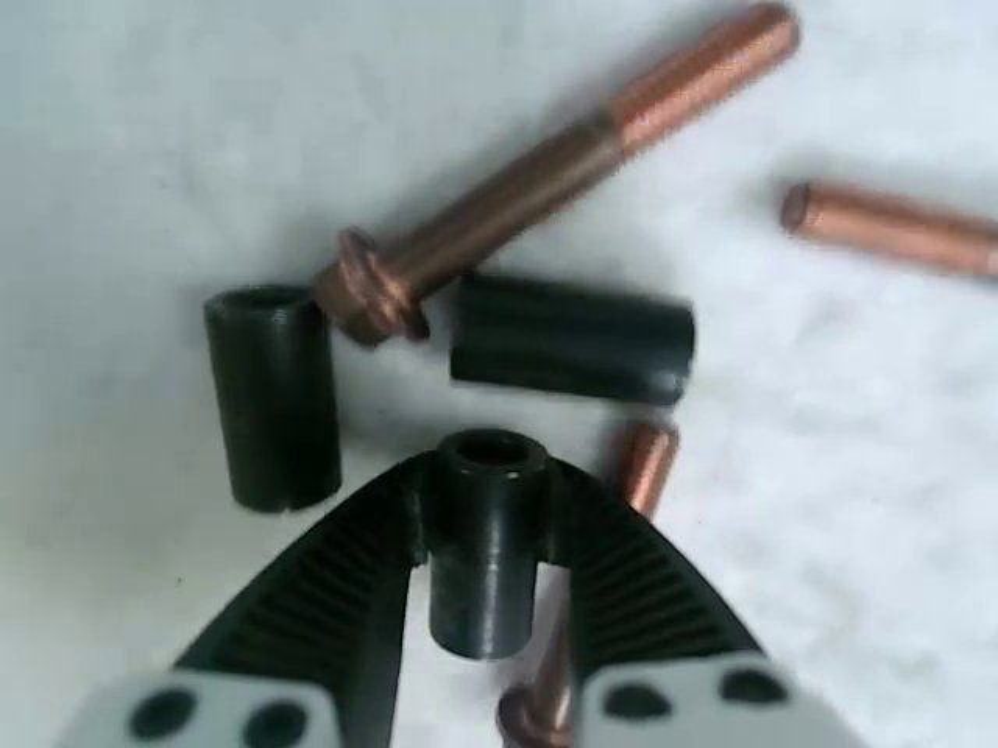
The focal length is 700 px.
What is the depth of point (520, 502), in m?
0.111
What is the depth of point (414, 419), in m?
0.133
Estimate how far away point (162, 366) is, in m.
0.133
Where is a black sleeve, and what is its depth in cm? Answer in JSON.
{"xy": [487, 546], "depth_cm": 11.2}
